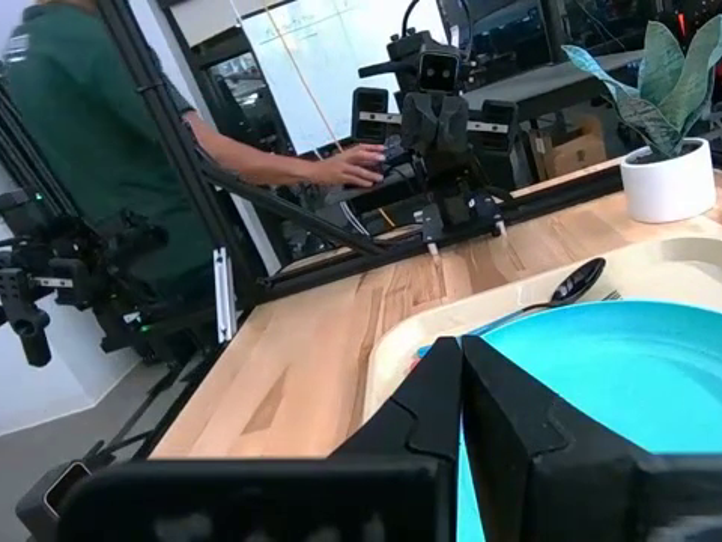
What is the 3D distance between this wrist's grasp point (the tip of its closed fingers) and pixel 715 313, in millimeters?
301

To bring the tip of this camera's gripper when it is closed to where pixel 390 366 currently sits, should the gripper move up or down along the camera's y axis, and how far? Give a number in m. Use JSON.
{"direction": "down", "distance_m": 0.075}

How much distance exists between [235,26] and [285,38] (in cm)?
46.7

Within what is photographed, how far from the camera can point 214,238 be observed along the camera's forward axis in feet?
2.663

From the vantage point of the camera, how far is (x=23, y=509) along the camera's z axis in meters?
0.410

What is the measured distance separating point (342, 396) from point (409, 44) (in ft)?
1.417

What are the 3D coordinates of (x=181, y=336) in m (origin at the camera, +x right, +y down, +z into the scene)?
(-0.326, 0.120, 0.937)

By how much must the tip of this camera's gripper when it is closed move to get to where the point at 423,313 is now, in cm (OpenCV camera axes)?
(4.5, 2.7, 41.2)

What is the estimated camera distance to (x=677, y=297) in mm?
405

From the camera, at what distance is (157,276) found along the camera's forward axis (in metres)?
0.941

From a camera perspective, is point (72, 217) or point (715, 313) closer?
point (715, 313)

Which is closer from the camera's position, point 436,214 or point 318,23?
point 436,214

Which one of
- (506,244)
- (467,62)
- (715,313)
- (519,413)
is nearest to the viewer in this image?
(519,413)

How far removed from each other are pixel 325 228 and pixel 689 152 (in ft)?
1.713

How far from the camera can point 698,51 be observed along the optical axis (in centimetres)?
47.8

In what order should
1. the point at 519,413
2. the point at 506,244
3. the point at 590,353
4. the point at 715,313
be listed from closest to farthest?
the point at 519,413, the point at 715,313, the point at 590,353, the point at 506,244

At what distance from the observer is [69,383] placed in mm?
2679

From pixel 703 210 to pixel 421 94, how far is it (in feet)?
1.183

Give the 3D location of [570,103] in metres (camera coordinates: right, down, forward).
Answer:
(0.479, -0.383, 1.062)

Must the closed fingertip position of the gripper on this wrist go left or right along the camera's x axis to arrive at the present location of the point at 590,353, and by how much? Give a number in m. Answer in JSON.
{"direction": "right", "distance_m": 0.158}

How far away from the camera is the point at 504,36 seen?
1815 millimetres

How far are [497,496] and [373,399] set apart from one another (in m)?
0.360

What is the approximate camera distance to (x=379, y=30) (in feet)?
10.767

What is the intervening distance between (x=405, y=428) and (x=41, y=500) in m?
0.454

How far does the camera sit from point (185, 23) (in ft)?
12.280

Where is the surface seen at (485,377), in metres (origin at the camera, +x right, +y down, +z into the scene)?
(0.021, 0.018, 0.081)

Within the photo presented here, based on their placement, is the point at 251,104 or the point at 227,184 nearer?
the point at 227,184
